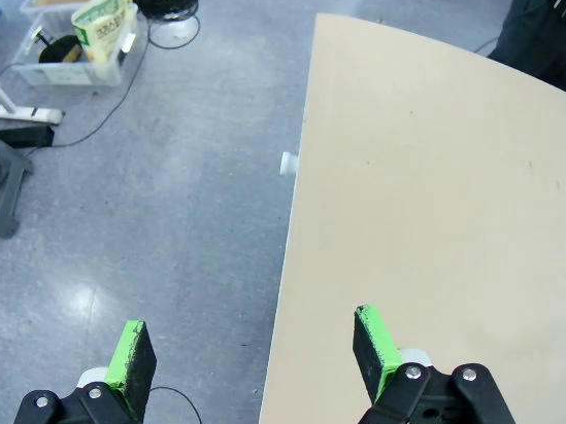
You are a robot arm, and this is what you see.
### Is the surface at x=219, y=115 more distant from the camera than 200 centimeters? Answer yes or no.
No.

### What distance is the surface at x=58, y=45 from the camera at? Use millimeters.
About 1424 millimeters.

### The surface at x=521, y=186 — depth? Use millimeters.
About 423 millimeters.

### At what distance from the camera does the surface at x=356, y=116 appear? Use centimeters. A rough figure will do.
About 43 centimeters.

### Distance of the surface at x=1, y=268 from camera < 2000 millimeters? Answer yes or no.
Yes.

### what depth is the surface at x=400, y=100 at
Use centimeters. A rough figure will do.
About 44 centimeters.

